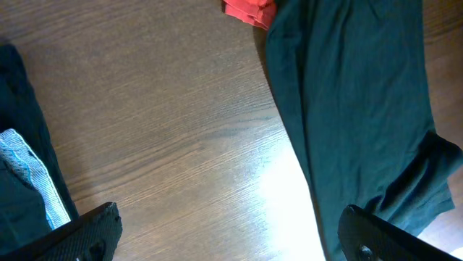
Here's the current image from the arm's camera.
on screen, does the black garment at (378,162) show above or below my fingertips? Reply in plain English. In the image, the black garment at (378,162) is above the fingertips.
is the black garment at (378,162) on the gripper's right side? yes
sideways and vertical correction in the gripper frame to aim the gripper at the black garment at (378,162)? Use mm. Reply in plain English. To line the gripper up with the black garment at (378,162) in its own frame, it should move 214 mm to the right and 111 mm down.
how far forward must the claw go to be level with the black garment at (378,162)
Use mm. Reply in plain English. Depth-wise, along the approach, the black garment at (378,162) lies in front of the fingers by 216 mm.
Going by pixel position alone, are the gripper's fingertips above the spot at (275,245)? Yes.
